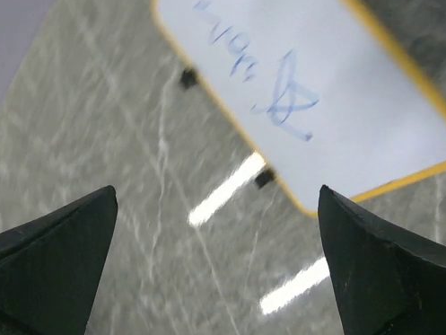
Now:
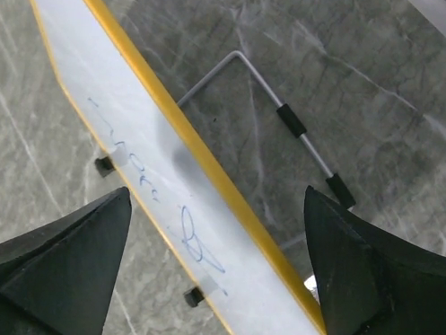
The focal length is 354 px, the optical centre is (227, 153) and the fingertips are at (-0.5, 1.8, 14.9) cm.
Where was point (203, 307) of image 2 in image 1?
[265, 196]
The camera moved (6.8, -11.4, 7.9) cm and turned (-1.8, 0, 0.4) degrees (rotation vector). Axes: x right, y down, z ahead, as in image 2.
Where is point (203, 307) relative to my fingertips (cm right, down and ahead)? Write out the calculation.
Match in image 1: (265, 196)
Lens distortion: small
Without the rotation = (265, 196) rotated by (1.8, 0, -0.4) degrees = (265, 184)
Shift in y = 184 − 307 = -123 px
Pixels from centre = 184 − 153 = 31 px
Depth = (focal length × move down − pixels from centre × move ahead) / shift = (354 × (-11.4) − 31 × 7.9) / (-123) = (-4035.6 − 244.9) / (-123) = -4280.5 / (-123) = 34.8 cm
Right of the camera = (x − centre x) × depth / focal length = (203 − 227) × 34.8 / 354 = -2.4 cm
Down from the camera = (y − centre y) × depth / focal length = (307 − 153) × 34.8 / 354 = 15.1 cm
From the fingertips = (right, down, depth) − fingertips = (-2.4, 15.1, 34.8) − (-0.5, 1.8, 14.9) = (-1.9, 13.3, 19.9) cm
Between the fingers? no
